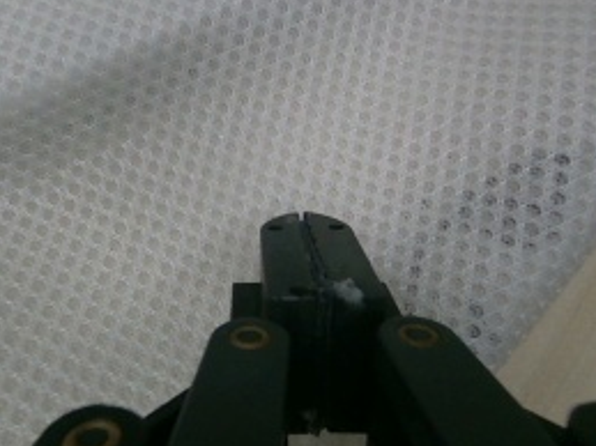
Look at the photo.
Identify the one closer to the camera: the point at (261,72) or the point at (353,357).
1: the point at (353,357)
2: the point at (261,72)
1: the point at (353,357)

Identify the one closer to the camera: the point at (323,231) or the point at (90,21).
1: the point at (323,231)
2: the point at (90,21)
1: the point at (323,231)

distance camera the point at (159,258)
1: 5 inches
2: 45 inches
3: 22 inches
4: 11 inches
1: 5 inches

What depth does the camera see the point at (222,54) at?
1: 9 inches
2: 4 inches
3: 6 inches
3: 6 inches

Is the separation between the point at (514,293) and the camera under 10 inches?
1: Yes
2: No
1: Yes

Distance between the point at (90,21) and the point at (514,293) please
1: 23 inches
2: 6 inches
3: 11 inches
2: 6 inches

